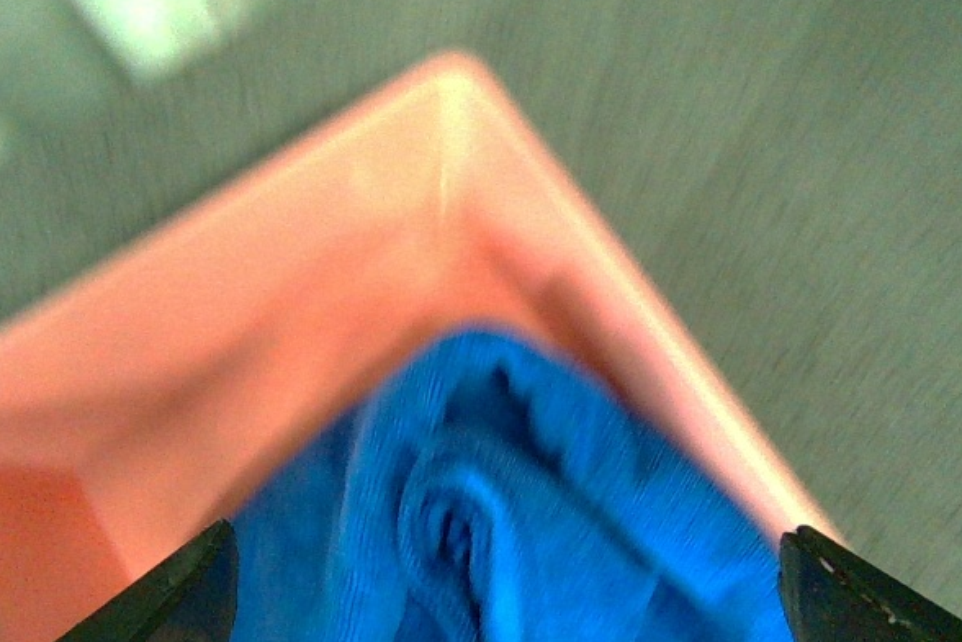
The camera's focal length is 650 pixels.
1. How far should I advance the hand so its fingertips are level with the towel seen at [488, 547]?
~3.6 inches
